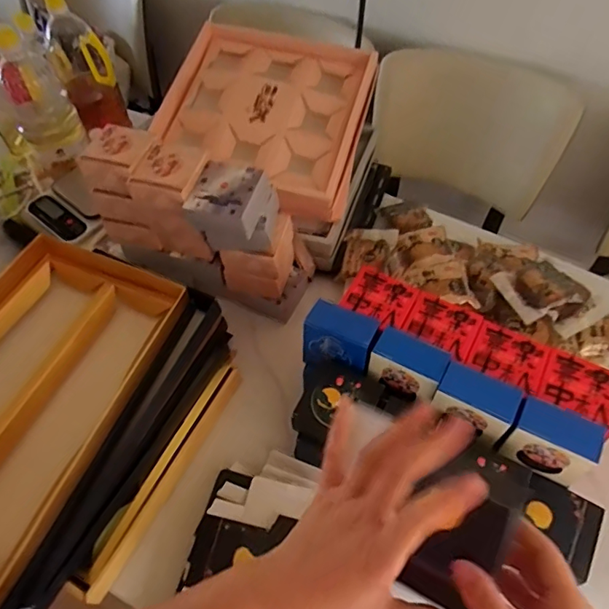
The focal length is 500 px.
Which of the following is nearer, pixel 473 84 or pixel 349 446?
pixel 349 446

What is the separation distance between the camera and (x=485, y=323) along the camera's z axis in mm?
639

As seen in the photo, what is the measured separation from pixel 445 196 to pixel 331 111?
2.103 feet

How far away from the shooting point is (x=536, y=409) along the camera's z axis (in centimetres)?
57.8

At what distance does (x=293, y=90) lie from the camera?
0.859m

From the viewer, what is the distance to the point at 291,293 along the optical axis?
803mm

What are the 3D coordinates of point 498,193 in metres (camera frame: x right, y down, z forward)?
(0.456, -0.261, 1.178)

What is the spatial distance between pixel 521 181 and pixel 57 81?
978mm

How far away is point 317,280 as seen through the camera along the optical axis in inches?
33.23

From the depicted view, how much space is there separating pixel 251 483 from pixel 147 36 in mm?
1205

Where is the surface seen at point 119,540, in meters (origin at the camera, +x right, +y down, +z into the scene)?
(-0.227, 0.290, 0.616)

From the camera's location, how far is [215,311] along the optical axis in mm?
649

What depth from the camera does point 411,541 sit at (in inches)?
11.57

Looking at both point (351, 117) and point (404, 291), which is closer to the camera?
point (404, 291)

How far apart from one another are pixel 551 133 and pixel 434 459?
39.13 inches

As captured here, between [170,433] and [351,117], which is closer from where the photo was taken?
[170,433]

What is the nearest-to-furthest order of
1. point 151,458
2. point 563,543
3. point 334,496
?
point 334,496
point 563,543
point 151,458

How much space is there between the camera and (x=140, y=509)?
63.4 centimetres

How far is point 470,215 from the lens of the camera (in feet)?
4.563

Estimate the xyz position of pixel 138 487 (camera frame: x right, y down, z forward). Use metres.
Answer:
(-0.212, 0.234, 0.641)

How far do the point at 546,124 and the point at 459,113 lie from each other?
18.7 cm

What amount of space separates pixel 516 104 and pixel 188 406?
934mm

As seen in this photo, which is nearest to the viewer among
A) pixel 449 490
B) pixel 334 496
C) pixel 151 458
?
pixel 449 490
